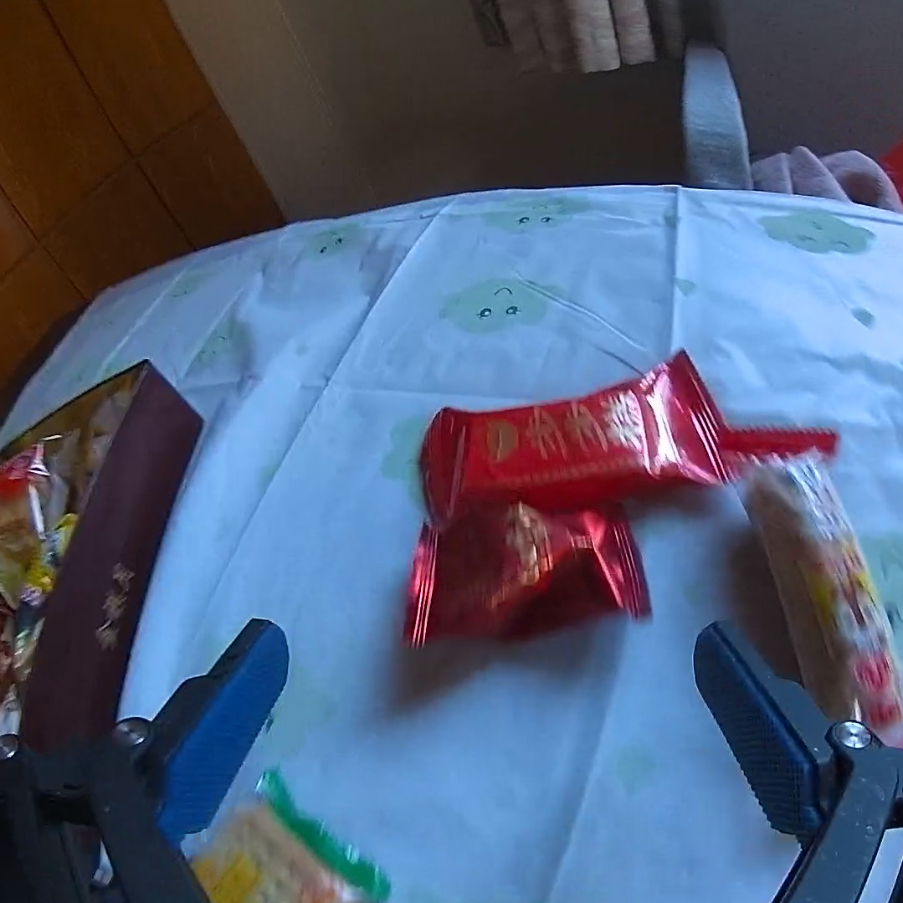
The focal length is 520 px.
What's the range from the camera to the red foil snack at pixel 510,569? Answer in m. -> 0.150 m
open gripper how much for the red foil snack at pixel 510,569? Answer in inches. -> 1.7 in
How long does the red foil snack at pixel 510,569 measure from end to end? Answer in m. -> 0.072 m
